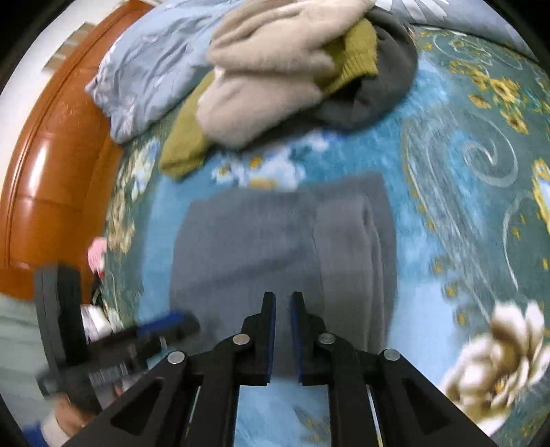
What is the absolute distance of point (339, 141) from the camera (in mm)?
214

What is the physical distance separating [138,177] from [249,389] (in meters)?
0.619

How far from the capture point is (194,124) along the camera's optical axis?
0.305 meters

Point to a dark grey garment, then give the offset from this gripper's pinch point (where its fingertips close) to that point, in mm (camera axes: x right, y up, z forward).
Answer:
[385, 86], offset (108, 190, 24)

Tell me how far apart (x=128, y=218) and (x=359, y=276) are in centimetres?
62.8

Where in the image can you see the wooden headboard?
(52, 172)

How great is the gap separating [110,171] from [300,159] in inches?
34.29

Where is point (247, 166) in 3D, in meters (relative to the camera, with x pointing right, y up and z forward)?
(-0.045, 0.100, 0.284)

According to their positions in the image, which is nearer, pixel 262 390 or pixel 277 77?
pixel 277 77

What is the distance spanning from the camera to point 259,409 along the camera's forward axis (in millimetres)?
201

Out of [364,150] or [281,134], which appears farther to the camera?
[281,134]

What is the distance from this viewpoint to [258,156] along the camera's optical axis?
276 mm

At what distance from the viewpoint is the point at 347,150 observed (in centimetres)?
20.8

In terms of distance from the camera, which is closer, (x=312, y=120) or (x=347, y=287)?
(x=347, y=287)

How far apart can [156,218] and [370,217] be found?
413 mm

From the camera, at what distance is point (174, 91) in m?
0.436

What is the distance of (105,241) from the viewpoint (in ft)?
2.056

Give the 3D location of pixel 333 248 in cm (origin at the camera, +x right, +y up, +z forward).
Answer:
(4.0, -0.9, 15.2)

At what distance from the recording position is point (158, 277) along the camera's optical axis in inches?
13.61
